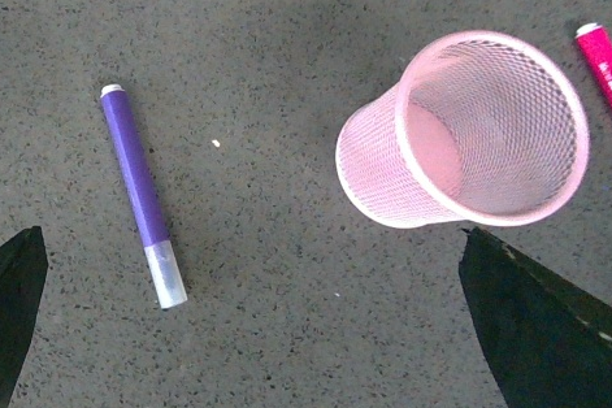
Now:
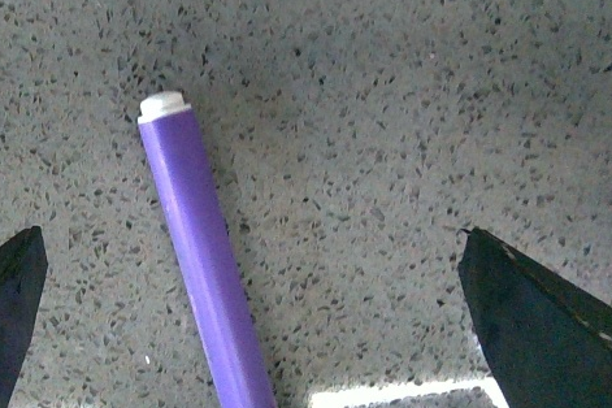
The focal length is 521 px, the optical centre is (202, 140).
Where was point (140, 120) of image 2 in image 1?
[103, 94]
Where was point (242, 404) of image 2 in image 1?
[150, 226]
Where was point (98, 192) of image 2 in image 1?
[80, 133]
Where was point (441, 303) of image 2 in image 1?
[249, 185]
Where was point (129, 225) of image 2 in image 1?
[95, 149]
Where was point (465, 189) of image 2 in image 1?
[256, 131]
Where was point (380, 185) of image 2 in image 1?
[216, 129]
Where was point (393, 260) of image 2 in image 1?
[224, 164]
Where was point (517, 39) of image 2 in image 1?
[274, 66]
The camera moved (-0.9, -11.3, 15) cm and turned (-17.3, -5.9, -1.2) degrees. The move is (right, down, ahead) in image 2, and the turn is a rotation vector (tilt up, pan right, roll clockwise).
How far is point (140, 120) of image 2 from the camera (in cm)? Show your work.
In image 1: (103, 94)
Lens distortion: small
Without the rotation = (103, 94) rotated by (17.3, 5.9, 1.2) degrees = (155, -74)
Shift in y = -74 - 120 = -194 px
Pixels from centre = -74 - 140 = -214 px
Depth = (focal length · move down - pixels from centre · move ahead) / shift = (521 · (-11.3) - (-214) · 15) / (-194) = (-5887.3 - (-3210)) / (-194) = -2677.3 / (-194) = 13.8 cm
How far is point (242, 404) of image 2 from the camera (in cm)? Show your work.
In image 1: (150, 226)
Lens distortion: small
Without the rotation = (150, 226) rotated by (17.3, 5.9, 1.2) degrees = (204, 67)
Shift in y = 67 - 404 = -337 px
Pixels from centre = 67 - 140 = -73 px
Depth = (focal length · move down - pixels from centre · move ahead) / shift = (521 · (-11.3) - (-73) · 15) / (-337) = (-5887.3 - (-1095)) / (-337) = -4792.3 / (-337) = 14.2 cm
